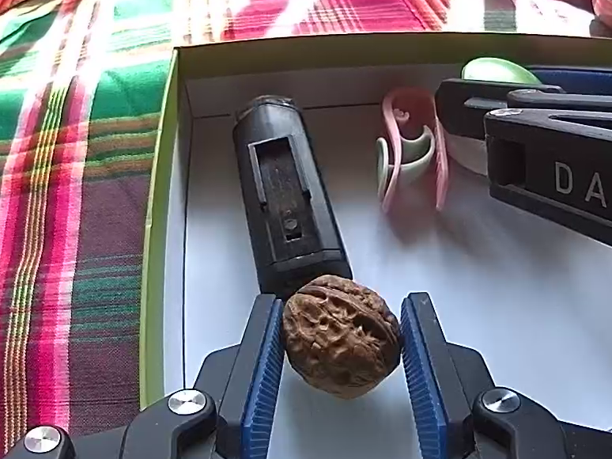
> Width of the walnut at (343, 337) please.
Just about 2.6 cm.
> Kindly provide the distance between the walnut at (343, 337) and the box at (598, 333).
approx 9.0 cm
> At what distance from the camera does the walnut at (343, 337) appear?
Depth: 10.5 cm.
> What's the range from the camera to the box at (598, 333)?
13.7 cm from the camera.
